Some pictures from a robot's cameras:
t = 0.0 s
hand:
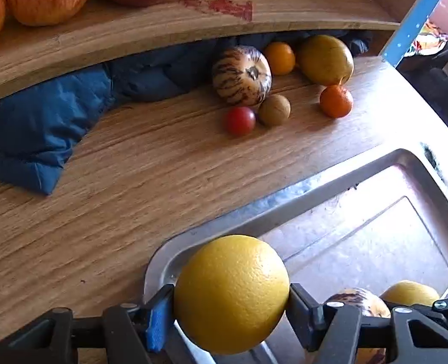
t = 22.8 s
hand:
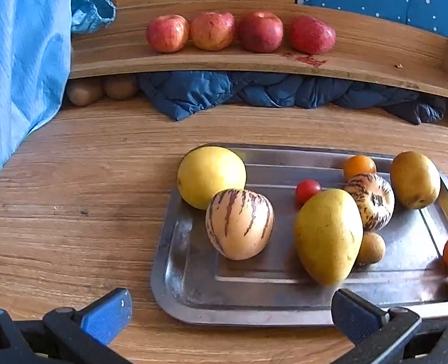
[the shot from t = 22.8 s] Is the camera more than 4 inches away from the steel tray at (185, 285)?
Yes.

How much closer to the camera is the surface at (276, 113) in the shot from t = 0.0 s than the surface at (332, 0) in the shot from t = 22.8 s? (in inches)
7.0

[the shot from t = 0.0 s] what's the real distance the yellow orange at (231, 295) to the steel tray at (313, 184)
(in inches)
5.5

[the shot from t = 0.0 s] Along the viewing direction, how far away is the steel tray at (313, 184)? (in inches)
9.2

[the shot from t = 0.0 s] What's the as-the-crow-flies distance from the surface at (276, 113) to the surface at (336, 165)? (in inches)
2.6

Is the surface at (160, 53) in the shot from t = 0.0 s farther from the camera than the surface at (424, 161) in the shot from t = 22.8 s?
No.

